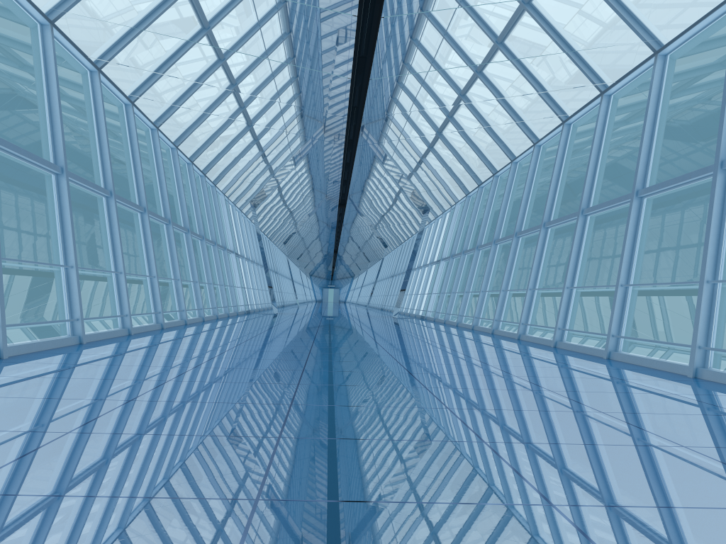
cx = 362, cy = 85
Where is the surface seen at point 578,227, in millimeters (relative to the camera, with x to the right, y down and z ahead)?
(3786, 2491, 10527)

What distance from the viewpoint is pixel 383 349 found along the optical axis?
8309mm

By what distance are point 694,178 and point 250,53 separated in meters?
5.96

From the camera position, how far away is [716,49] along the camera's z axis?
141 feet

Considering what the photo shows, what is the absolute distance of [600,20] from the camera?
7.74 meters

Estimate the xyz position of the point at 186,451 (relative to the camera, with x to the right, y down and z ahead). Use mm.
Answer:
(-766, 1594, 2609)

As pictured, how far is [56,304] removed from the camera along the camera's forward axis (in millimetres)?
26120

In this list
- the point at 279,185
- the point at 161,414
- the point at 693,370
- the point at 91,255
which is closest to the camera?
the point at 161,414

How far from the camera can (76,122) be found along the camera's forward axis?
108 ft

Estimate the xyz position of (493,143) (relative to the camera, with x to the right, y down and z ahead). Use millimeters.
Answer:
(3088, 1378, 14172)

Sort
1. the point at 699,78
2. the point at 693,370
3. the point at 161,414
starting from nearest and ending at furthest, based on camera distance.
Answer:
the point at 161,414
the point at 693,370
the point at 699,78

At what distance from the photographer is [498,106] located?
434 inches

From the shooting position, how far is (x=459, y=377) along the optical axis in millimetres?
5458

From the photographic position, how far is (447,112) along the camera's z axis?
10.9 metres

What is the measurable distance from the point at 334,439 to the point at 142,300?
2343 cm

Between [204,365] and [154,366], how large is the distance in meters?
0.46

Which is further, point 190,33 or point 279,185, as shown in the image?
point 279,185

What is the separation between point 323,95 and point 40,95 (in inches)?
1258

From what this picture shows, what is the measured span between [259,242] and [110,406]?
21487mm

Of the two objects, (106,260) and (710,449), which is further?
(106,260)

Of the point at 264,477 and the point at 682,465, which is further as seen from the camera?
the point at 682,465

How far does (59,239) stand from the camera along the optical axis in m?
49.6

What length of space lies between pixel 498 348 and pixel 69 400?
7.09 m
